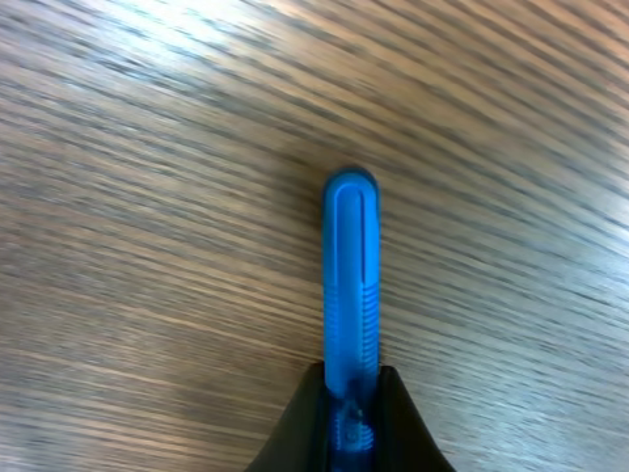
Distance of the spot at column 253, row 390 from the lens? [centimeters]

about 9.8 centimeters

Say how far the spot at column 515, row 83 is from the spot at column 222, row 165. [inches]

about 2.2 inches

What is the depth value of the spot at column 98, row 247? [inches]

about 3.4 inches

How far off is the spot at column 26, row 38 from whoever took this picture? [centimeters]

about 7.3 centimeters

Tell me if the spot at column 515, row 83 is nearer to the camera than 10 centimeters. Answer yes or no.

yes

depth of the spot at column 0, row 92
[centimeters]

about 7.6 centimeters

